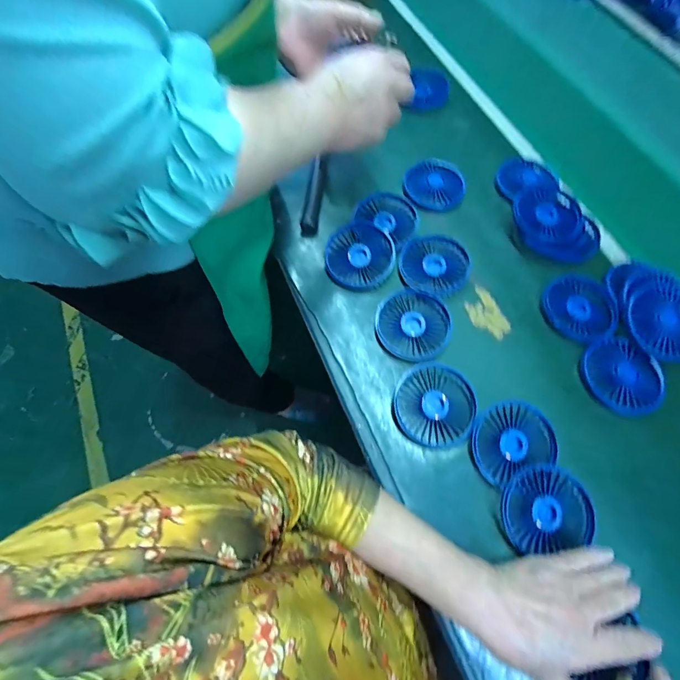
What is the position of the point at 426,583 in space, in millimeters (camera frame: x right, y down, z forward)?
(68, 192, 285)

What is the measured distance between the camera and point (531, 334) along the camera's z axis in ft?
1.408

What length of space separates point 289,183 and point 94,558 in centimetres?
47.4

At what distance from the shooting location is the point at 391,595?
34.6 cm

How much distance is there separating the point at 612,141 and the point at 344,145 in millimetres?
594

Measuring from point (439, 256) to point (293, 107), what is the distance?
0.826ft

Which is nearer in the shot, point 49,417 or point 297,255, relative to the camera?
point 297,255

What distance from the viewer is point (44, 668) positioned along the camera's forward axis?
0.123m

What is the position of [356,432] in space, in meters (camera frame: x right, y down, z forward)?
(0.018, 0.101, 0.395)

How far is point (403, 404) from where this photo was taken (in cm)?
39.9

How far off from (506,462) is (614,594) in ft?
0.412

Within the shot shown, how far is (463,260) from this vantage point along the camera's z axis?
459mm

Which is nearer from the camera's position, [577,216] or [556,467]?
[556,467]

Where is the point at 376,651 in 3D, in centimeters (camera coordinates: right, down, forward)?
(2.4, 20.5, 23.7)

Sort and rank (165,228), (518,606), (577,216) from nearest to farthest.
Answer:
1. (165,228)
2. (518,606)
3. (577,216)

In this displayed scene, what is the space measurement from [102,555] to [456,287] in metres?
0.413

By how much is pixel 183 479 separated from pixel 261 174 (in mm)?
229

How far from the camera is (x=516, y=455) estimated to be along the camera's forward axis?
0.375m

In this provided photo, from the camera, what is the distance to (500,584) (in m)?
0.285

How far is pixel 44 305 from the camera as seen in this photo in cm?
115.4

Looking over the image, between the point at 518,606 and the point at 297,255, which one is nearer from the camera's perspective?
the point at 518,606

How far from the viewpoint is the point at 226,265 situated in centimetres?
44.9

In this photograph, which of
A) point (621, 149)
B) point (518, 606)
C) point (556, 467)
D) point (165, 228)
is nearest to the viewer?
point (165, 228)
